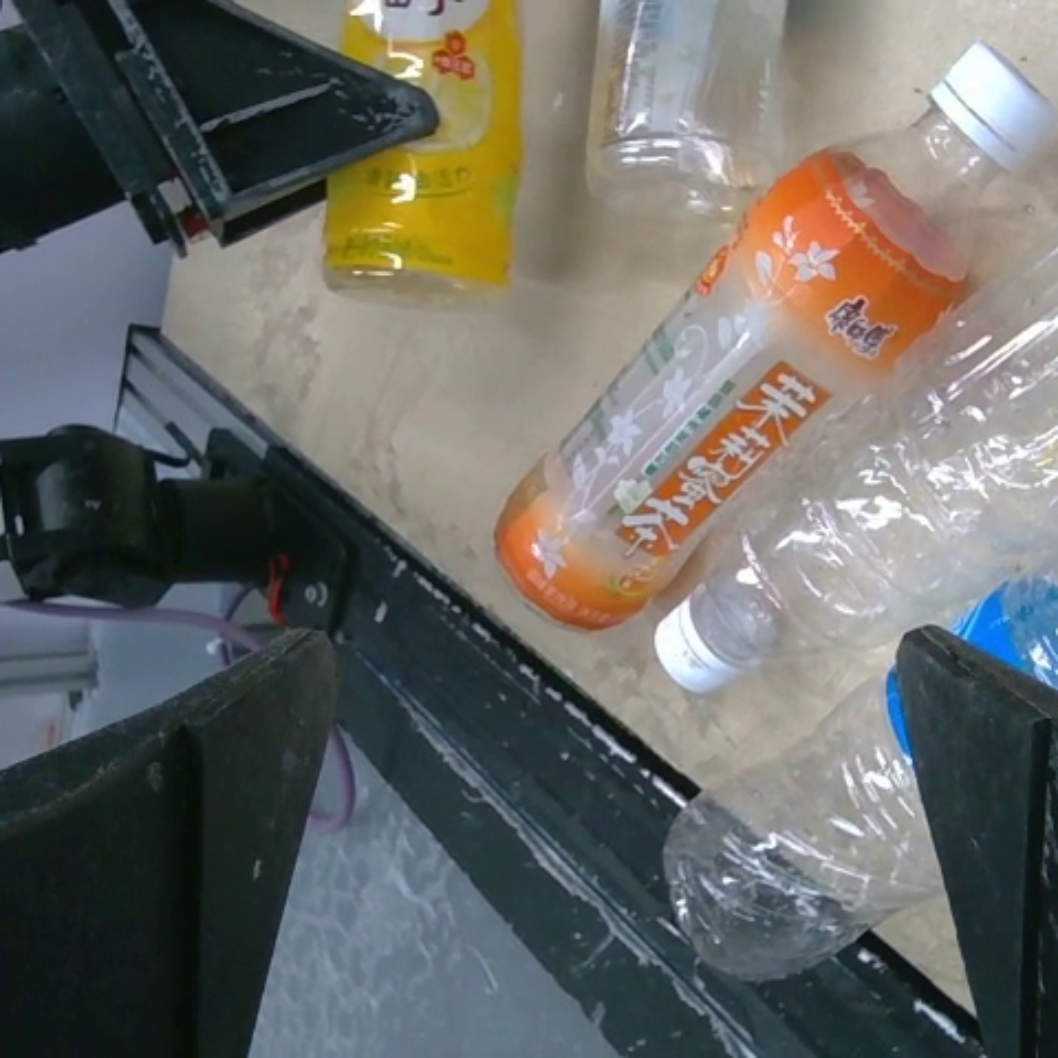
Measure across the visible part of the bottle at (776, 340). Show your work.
Physical span: about 21.2 cm
Edges: (542, 609), (1015, 68)
Span in pixels = sqrt((1015 - 542)^2 + (609 - 68)^2) = 719 px
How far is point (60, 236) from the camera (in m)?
0.707
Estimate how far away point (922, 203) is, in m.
0.249
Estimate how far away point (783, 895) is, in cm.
26.5
